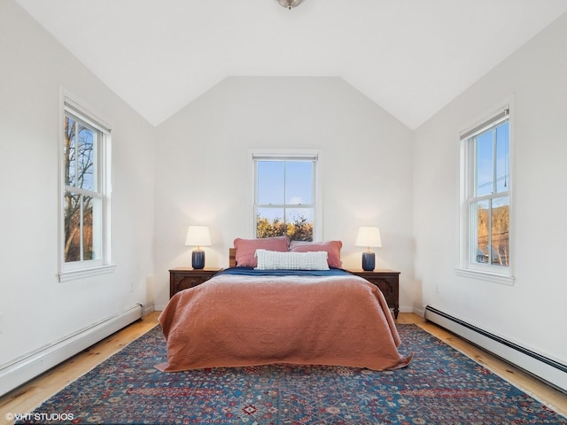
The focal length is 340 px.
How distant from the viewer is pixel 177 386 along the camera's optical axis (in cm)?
214

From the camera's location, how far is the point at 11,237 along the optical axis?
2100 mm

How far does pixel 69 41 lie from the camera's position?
8.57 ft

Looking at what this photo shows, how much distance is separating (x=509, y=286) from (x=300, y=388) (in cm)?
182

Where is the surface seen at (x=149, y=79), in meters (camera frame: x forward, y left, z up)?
(3.58, 1.43, 1.42)

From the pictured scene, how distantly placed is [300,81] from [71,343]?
12.7 feet

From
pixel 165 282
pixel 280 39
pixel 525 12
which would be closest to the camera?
pixel 525 12

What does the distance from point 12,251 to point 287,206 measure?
3031 mm

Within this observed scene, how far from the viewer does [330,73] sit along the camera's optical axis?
4426 millimetres

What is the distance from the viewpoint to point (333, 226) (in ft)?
14.5

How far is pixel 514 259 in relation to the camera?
2.60 metres

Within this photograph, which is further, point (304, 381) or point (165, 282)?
point (165, 282)

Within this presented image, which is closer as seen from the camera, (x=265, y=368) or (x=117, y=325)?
(x=265, y=368)

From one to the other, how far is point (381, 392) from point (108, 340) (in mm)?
2501

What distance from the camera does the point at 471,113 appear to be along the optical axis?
323cm

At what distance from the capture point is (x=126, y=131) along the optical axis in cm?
372

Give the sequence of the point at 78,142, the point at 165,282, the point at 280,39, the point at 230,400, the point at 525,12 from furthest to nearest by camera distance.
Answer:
the point at 165,282 > the point at 280,39 > the point at 78,142 > the point at 525,12 > the point at 230,400

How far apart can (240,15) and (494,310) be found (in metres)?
3.51

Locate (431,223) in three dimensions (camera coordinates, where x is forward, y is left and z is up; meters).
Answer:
(3.98, -1.75, -0.13)

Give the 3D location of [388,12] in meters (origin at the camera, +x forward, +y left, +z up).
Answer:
(2.96, -0.93, 1.76)

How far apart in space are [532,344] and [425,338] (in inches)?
38.0

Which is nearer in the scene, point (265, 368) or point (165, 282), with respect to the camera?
point (265, 368)

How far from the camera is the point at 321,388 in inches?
83.4
